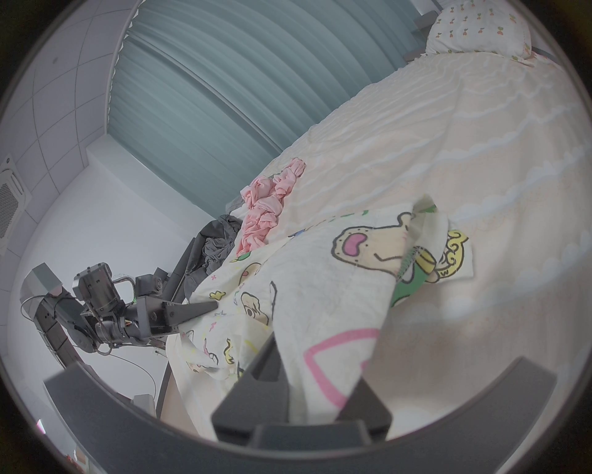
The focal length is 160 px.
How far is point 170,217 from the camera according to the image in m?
1.938

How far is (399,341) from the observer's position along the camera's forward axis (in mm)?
93

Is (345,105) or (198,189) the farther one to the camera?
(198,189)

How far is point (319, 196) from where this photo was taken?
304mm

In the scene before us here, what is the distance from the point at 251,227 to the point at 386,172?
316 millimetres

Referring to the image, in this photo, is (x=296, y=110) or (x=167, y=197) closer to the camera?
(x=296, y=110)

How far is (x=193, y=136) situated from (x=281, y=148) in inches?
39.03

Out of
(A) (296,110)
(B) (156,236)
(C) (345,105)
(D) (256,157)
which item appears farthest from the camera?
(B) (156,236)

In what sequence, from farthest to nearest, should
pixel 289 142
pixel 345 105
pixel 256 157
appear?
pixel 256 157, pixel 289 142, pixel 345 105

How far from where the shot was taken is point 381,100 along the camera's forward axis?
0.387 m

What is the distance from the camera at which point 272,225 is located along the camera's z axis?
386mm

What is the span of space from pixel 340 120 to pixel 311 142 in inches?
6.28

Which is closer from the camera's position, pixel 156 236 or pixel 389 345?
pixel 389 345

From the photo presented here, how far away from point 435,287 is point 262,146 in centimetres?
161.0

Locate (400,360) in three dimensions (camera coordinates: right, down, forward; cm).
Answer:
(7.5, 8.8, 8.4)

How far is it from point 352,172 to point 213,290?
0.936 ft

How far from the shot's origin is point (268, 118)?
1.166m

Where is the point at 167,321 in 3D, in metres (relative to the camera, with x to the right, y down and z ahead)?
(-0.179, 0.117, 0.171)

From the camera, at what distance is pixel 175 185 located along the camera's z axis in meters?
1.932

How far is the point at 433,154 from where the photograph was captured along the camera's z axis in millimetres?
145

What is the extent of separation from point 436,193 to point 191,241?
2.602m

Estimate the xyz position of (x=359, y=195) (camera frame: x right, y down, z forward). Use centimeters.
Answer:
(9.1, -6.0, 21.3)

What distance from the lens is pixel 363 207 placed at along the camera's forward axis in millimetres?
195
